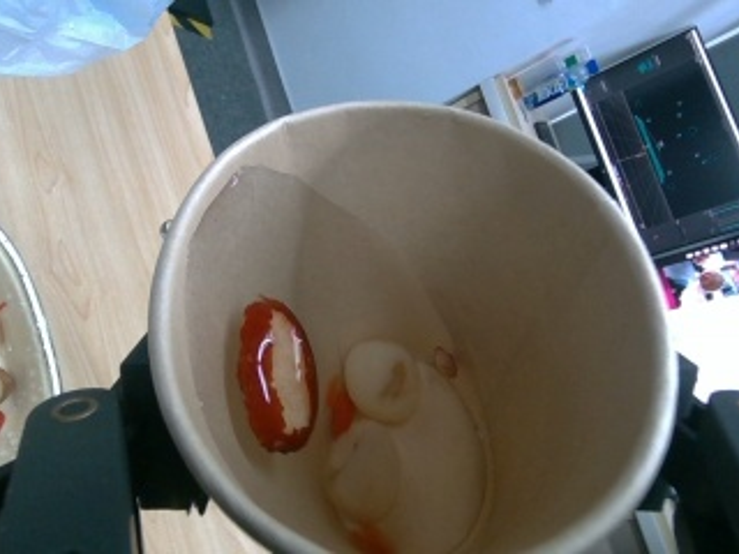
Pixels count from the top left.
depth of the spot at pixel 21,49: 0.18 metres
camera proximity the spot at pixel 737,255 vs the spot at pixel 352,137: the spot at pixel 352,137
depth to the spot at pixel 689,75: 1.56 metres
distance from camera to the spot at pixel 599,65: 1.56 metres
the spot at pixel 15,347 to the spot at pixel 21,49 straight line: 0.12 metres
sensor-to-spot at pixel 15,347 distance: 0.21 metres
